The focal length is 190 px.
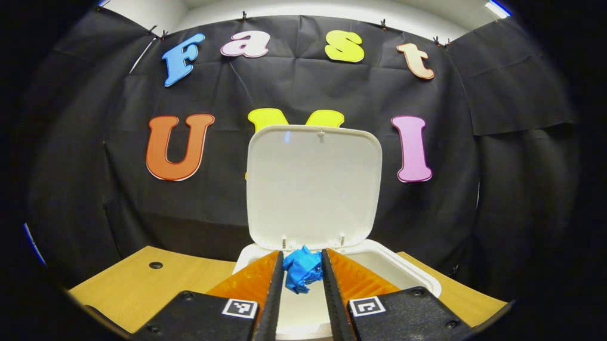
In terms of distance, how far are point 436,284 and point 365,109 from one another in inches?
26.20

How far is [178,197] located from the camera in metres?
0.54

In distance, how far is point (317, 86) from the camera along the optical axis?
2.140ft

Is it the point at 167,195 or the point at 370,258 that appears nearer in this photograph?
the point at 370,258

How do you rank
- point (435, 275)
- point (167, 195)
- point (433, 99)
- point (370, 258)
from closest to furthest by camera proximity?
point (370, 258) → point (435, 275) → point (167, 195) → point (433, 99)

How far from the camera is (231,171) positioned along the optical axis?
1.923 feet

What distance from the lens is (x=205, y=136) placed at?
58.3 centimetres

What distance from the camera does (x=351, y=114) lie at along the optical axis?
0.65 m

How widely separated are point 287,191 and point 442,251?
31.33 inches

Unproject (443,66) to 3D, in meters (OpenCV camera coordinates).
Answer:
(0.734, -0.624, 0.648)

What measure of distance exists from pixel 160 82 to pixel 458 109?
1337mm

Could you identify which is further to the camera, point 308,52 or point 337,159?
point 308,52

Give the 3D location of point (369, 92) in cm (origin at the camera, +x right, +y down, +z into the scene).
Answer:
(25.9, -35.2, 66.3)

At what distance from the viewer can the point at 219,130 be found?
1.945ft

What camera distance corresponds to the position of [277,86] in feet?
2.08

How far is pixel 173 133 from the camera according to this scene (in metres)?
0.56

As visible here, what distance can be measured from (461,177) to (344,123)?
0.56 meters
